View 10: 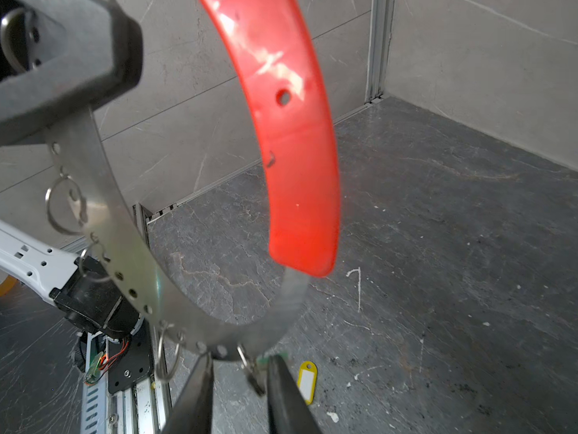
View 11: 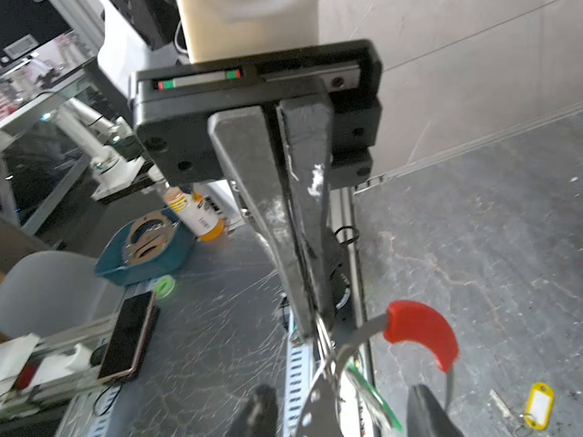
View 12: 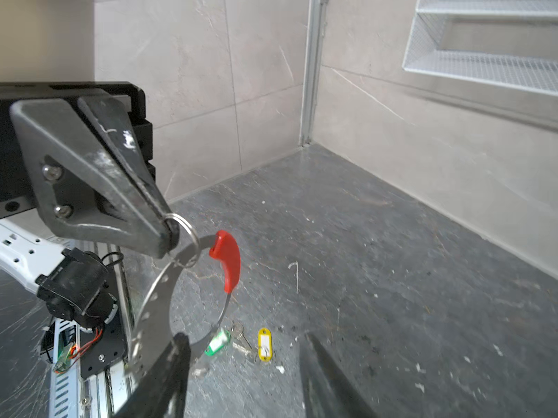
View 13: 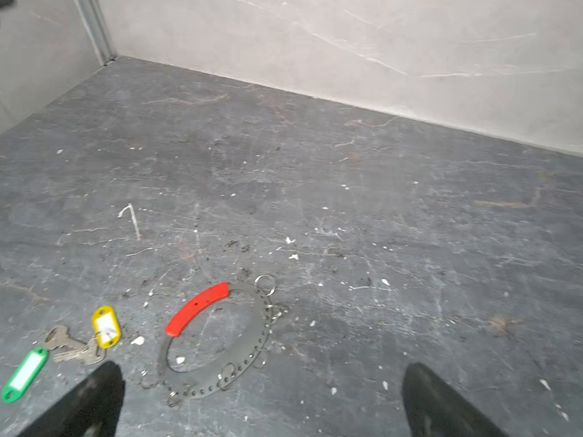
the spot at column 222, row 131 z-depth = 517 millimeters
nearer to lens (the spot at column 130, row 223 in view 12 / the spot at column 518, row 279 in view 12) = the spot at column 130, row 223 in view 12
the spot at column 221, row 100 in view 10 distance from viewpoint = 605 millimeters
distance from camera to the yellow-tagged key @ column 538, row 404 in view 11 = 350 millimeters
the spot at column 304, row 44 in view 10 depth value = 55 millimeters
